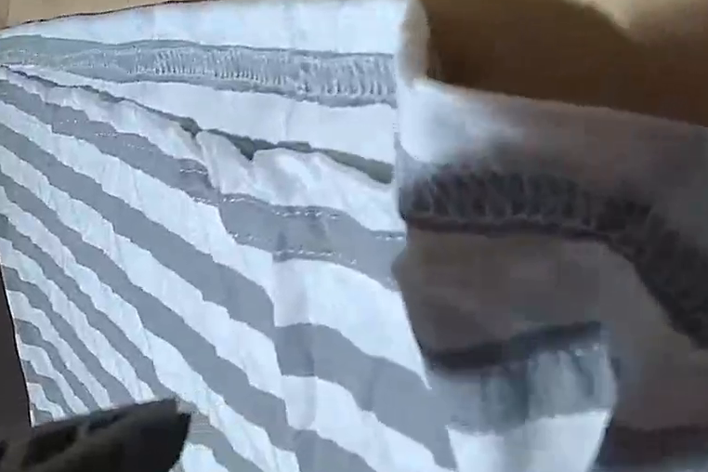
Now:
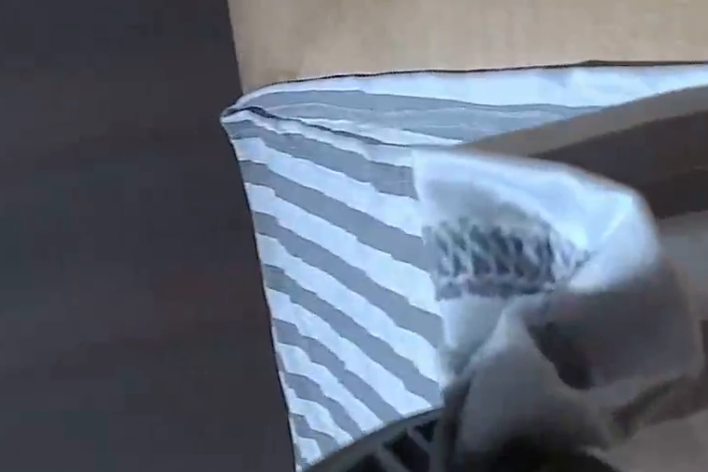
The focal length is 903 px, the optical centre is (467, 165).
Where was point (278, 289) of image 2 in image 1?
[3, 236]
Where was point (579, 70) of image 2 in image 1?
[159, 8]
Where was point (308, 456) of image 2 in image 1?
[39, 403]
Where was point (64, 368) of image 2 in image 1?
out of view
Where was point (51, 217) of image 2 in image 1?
out of view
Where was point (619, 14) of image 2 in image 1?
out of view
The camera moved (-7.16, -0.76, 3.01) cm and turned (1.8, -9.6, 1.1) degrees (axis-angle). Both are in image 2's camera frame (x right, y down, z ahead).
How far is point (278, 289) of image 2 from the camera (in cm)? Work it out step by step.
Same point in image 1: (3, 236)
Lens distortion: too large to triangulate
Depth ≈ 52.3 cm
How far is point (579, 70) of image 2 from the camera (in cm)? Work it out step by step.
Same point in image 1: (159, 8)
Lens distortion: small
With the camera's turn undone = (159, 8) rotated by (-1.8, 9.6, -1.1) degrees = (319, 47)
Parallax in x = 319 - 579 = -260 px
Pixels from centre = 319 - 467 = -148 px
Depth = (focal length * move right - pixels from centre * move ahead) / parallax = (903 * (-7.16) - (-148) * 3.01) / (-260) = (-6465.48 - (-445.48)) / (-260) = -6020 / (-260) = 23.2 cm
